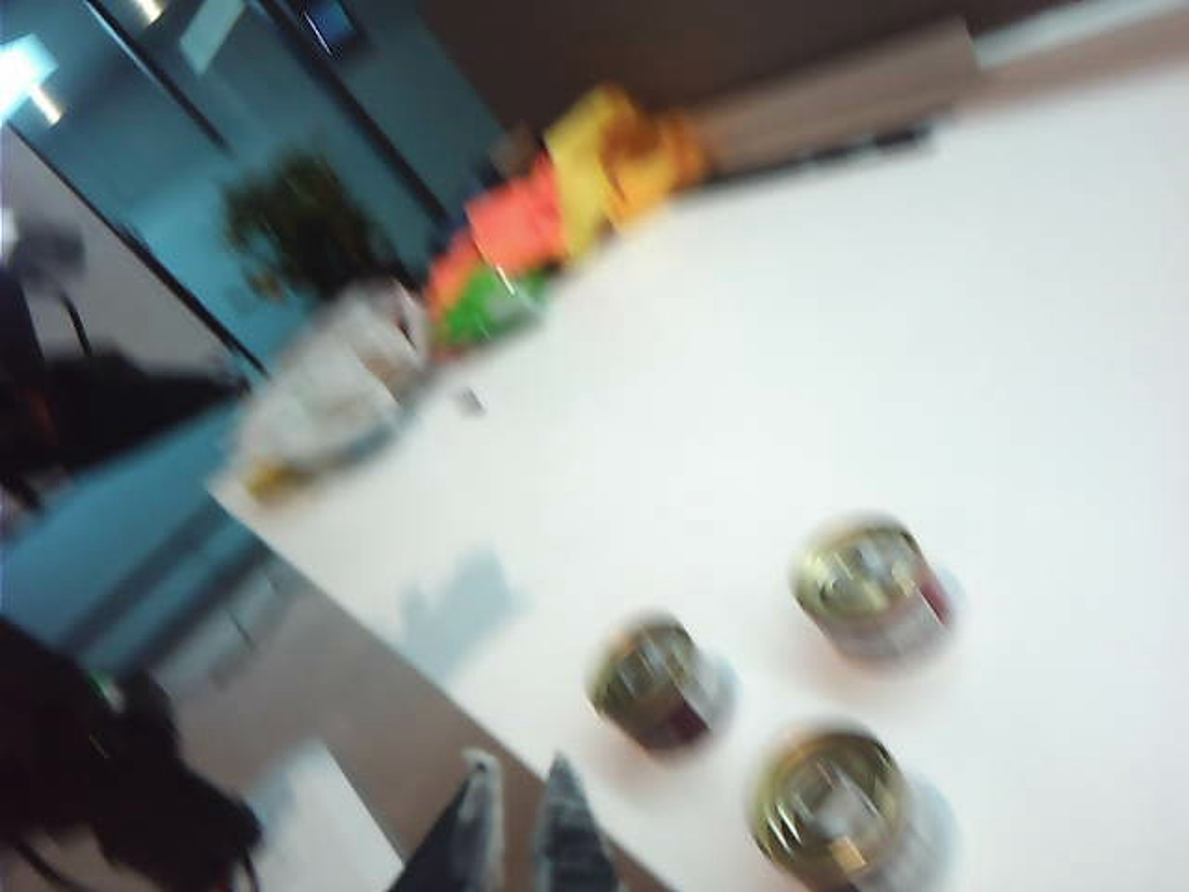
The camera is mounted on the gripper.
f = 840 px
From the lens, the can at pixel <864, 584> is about 34.4 centimetres away.
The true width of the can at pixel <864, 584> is 5.0 centimetres.
